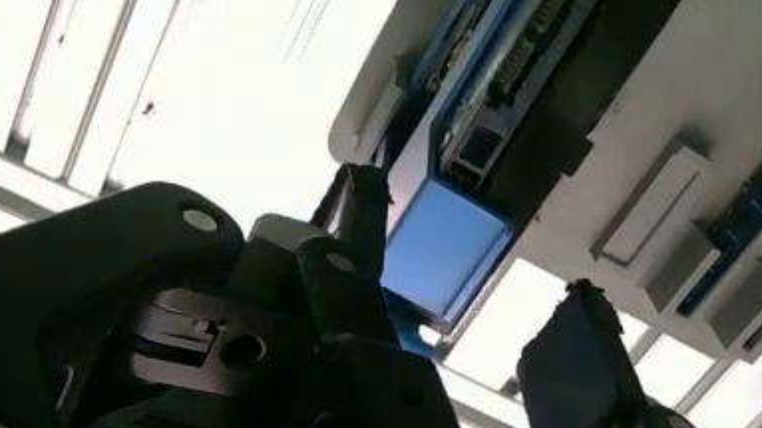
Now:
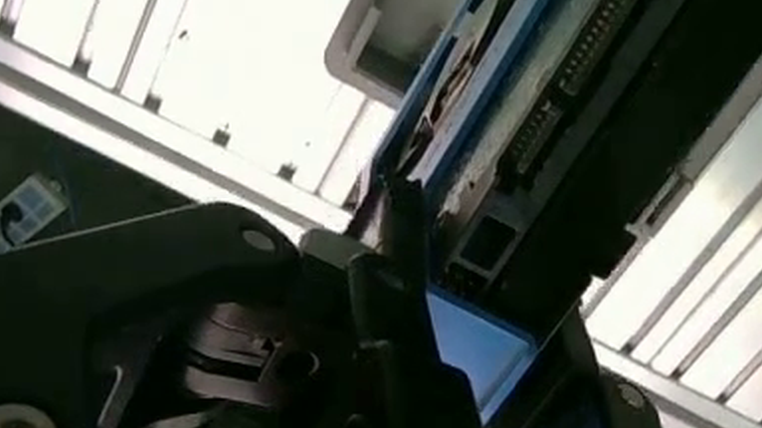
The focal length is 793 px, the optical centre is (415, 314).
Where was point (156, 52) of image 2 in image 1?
[113, 131]
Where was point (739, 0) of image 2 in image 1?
moved
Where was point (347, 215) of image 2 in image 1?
hidden
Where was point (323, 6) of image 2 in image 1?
[331, 72]
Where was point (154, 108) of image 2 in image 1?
hidden
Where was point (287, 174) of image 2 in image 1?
hidden
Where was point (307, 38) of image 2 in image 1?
[311, 112]
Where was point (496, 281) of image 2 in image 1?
moved
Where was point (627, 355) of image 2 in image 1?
out of view
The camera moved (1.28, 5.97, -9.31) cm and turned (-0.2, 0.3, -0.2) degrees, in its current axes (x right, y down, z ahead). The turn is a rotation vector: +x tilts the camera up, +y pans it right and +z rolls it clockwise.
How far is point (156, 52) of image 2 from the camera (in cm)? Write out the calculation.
Match in image 1: (113, 131)
Lens distortion: small
Without the rotation = (113, 131) rotated by (0.2, -0.3, 0.2) degrees = (109, 127)
Shift in y = 127 − 52 = 75 px
Pixels from centre = 127 − 314 = -187 px
Depth = (focal length × move down − pixels from centre × move ahead) ÷ shift = (793 × 5.97 − (-187) × (-9.31)) ÷ 75 = (4734.21 − 1740.97) ÷ 75 = 2993.24 ÷ 75 = 39.9 cm
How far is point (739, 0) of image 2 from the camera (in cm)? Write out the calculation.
Match in image 1: it moved, so can't triangulate
Estimated depth ≈ 10.4 cm
